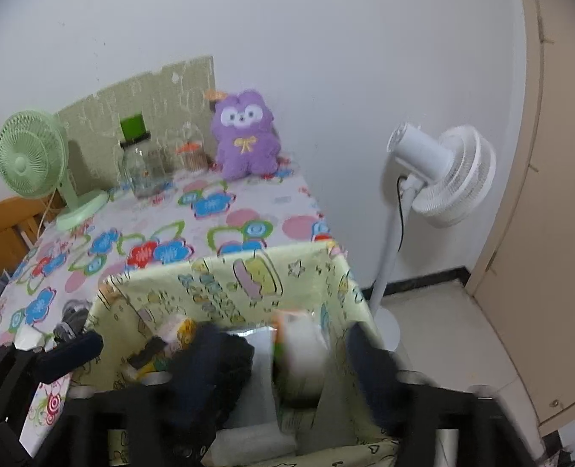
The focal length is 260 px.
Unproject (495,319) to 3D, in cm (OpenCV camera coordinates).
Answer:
(100.3, 37.8, 91.1)

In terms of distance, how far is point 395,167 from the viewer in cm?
74.9

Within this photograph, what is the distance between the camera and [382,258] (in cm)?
96.8

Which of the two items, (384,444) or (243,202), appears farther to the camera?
(243,202)

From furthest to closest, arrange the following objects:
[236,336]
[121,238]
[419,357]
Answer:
[419,357], [121,238], [236,336]

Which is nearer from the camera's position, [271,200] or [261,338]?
[261,338]

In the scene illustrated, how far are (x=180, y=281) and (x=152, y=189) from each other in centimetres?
42.2

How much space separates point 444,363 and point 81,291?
120.5cm

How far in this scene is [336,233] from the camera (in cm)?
86.3

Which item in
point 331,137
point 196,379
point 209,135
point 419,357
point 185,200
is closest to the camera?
point 196,379

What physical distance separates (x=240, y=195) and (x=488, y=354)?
1.209 metres

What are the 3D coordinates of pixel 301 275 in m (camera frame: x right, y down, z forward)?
(0.011, 0.033, 0.206)

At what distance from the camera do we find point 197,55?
493 millimetres

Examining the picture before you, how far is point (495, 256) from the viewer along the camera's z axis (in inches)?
35.62

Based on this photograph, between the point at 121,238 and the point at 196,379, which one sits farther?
the point at 121,238

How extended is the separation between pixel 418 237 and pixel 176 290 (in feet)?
3.210

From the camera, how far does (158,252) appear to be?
36.5cm

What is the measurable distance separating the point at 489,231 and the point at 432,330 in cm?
53.0

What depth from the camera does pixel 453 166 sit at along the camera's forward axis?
520 millimetres

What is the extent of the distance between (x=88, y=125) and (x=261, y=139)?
0.492m

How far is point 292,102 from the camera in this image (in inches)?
23.83

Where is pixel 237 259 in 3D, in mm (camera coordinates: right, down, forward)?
(-37, 19, 191)

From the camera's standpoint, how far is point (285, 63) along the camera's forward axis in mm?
541
